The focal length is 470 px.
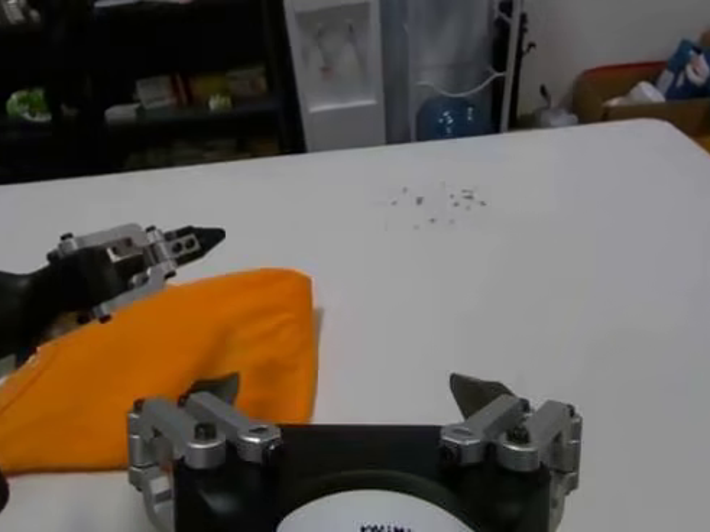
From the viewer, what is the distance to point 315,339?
40.4cm

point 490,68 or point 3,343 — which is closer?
point 3,343

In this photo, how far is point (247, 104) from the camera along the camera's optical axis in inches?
69.26

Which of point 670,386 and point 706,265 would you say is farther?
point 706,265

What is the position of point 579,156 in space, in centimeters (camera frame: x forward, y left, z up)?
(59.4, -27.2, 13.3)

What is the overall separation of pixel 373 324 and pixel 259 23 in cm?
170.2

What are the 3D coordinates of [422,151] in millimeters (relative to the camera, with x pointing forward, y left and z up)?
(645, -90, 155)

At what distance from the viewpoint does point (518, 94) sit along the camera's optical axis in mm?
1933

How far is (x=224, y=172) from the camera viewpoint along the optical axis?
655 mm

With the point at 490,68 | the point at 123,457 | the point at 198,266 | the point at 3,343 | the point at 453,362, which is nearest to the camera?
the point at 3,343

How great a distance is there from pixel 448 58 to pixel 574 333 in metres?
1.819

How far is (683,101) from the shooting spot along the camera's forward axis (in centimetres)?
174.1

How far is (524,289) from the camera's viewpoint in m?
0.428

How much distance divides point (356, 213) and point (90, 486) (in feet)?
1.199

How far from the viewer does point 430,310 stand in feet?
1.374

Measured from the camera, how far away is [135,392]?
36.9 centimetres

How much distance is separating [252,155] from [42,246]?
1525mm

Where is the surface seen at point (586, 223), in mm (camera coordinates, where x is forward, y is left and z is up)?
(493, -233, 43)

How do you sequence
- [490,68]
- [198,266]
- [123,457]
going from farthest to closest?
[490,68], [198,266], [123,457]

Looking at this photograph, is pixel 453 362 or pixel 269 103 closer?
pixel 453 362

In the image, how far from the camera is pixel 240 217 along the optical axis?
1.842ft

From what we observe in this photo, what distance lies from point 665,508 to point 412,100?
1659mm

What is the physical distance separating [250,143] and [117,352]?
70.04 inches
